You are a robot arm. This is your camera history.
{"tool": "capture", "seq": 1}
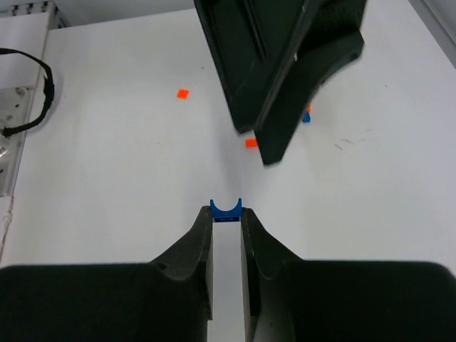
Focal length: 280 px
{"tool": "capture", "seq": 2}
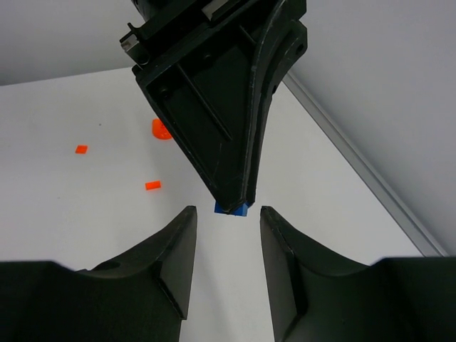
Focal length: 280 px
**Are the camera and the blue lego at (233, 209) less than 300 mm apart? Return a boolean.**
True

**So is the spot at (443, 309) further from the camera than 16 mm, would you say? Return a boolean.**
True

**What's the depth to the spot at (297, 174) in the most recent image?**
496 mm.

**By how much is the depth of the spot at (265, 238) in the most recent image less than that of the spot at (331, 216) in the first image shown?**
227 mm.

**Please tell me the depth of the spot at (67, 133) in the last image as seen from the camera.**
494 mm.

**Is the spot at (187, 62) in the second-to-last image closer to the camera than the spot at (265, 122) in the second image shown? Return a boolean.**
False

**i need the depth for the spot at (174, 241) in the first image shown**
349 mm.

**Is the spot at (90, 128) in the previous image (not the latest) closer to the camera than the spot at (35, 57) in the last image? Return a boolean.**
True

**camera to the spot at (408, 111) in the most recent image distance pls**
466 mm.

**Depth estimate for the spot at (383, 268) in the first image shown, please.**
34 mm.

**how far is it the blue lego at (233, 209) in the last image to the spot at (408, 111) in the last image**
455 mm.

